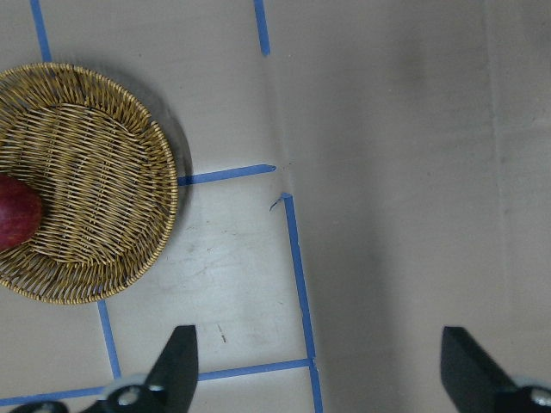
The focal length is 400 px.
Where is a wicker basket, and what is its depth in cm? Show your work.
Location: (79, 138)
Opposite edges: (88, 70), (88, 301)
Span in the image = 301 - 70 = 231 px
Physical span ≈ 24.3 cm
Depth = focal length × physical span / span in the image = 400 × 24.3 / 231 = 42.1 cm
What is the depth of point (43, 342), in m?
0.474
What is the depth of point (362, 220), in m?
0.453
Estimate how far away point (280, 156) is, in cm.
44.5
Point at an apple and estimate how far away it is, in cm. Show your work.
Location: (20, 200)
Opposite edges: (21, 181), (21, 243)
Span in the image = 243 - 181 = 62 px
Physical span ≈ 6.5 cm
Depth = focal length × physical span / span in the image = 400 × 6.5 / 62 = 41.9 cm
